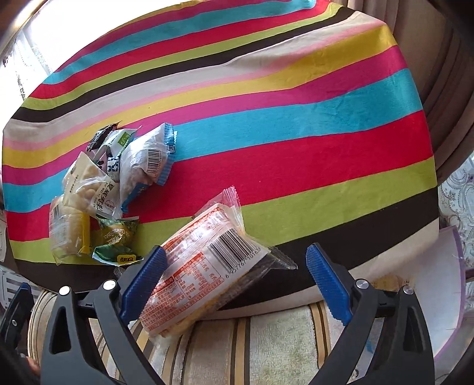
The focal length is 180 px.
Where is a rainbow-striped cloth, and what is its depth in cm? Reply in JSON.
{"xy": [293, 103], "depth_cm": 23.1}
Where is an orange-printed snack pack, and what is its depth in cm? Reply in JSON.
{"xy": [214, 261], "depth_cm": 10.8}
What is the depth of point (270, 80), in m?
0.258
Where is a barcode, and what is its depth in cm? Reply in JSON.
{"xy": [231, 249], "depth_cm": 11.1}
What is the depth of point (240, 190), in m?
0.178
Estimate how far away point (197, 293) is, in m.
0.101
